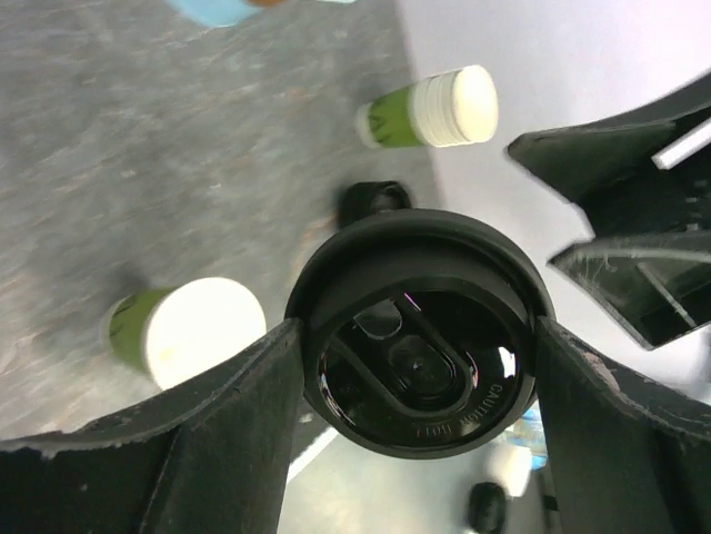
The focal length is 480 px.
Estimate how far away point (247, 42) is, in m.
0.495
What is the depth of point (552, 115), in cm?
70.2
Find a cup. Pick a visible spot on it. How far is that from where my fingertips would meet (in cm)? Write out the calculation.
Where the fingertips would meet: pixel (419, 328), depth ≈ 14.9 cm
Cup: pixel (439, 114), depth ≈ 55.6 cm
Forward = object depth - fingertip depth = 55.6 - 14.9 = 40.7 cm
Right of the fingertips ≈ 1.8 cm
Down from the fingertips ≈ -19.7 cm
Total distance = √(forward² + right² + down²) = √(40.7² + 1.8² + (-19.7)²) = 45.3 cm
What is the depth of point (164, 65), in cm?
42.7
